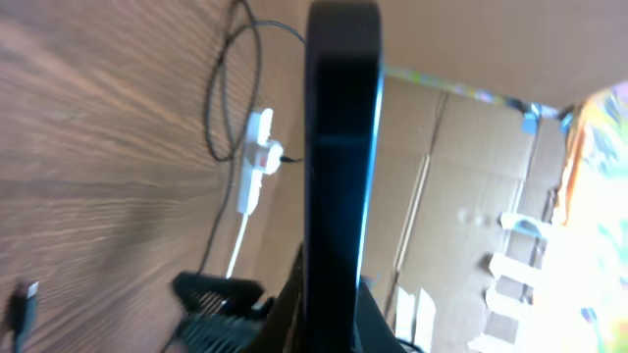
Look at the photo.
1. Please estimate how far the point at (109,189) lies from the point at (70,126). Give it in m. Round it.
0.06 meters
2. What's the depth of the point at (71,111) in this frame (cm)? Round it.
18 centimeters
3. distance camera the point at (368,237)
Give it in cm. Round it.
100 centimeters
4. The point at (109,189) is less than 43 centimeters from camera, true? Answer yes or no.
yes
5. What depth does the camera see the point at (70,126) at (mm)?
187 millimeters
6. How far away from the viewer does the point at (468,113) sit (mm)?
1000 millimeters
